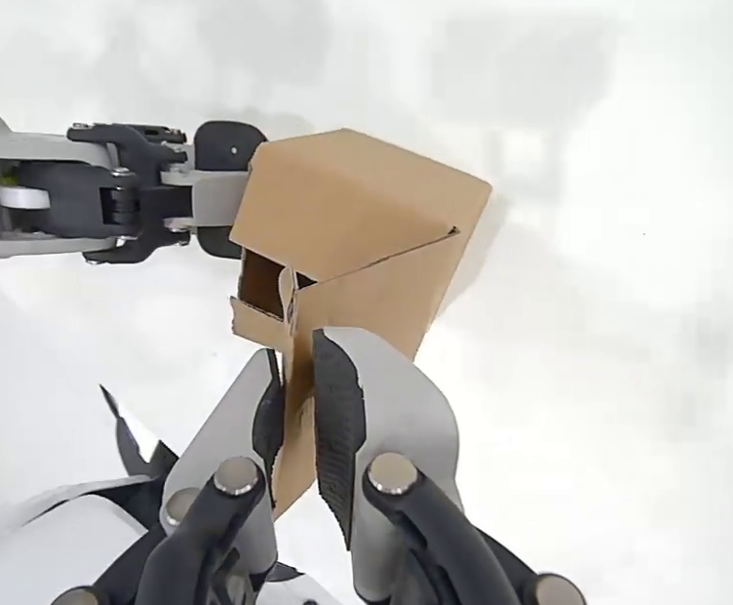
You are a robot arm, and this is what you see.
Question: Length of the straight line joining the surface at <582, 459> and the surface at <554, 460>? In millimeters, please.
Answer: 16mm or so.

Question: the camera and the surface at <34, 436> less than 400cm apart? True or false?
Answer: true

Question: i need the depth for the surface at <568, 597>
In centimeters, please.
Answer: The surface at <568, 597> sits about 6.9cm away.

